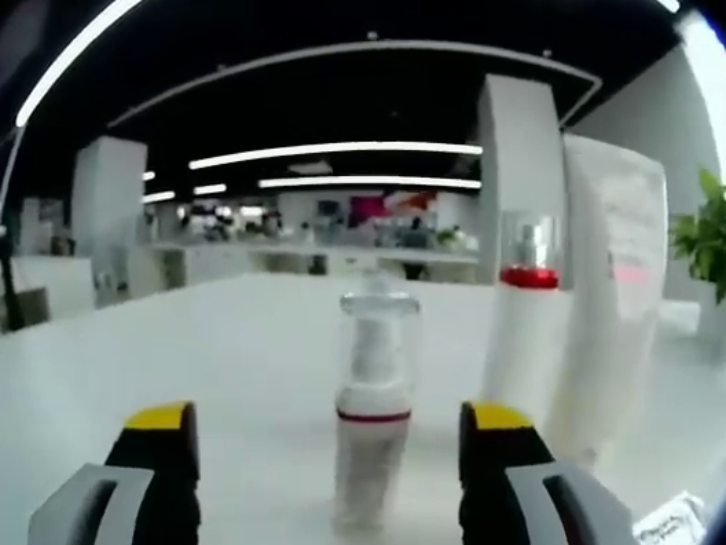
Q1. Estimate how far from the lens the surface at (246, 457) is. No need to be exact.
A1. 16cm

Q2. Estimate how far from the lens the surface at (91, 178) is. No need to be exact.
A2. 277cm

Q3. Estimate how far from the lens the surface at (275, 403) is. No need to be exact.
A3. 23cm

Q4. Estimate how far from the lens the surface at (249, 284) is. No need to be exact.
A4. 81cm

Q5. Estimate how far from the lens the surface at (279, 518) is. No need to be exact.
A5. 11cm

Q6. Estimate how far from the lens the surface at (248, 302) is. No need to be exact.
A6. 59cm

